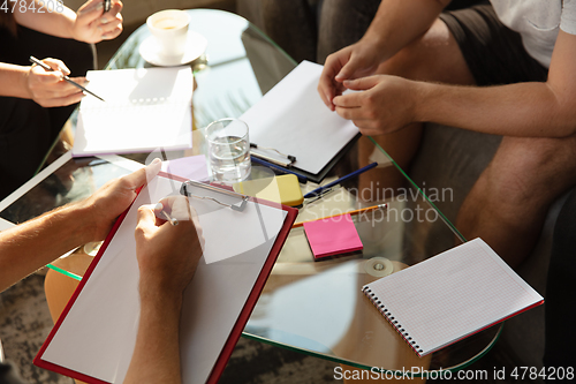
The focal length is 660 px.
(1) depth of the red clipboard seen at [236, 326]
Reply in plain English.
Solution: Roughly 83.7 cm from the viewpoint.
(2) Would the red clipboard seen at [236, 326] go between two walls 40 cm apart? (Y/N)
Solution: Y
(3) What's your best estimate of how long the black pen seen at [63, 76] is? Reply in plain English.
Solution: Probably 14.8 cm.
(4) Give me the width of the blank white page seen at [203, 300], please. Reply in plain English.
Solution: Best guess: 22.0 cm.
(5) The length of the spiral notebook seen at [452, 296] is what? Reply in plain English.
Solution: Roughly 20.5 cm.
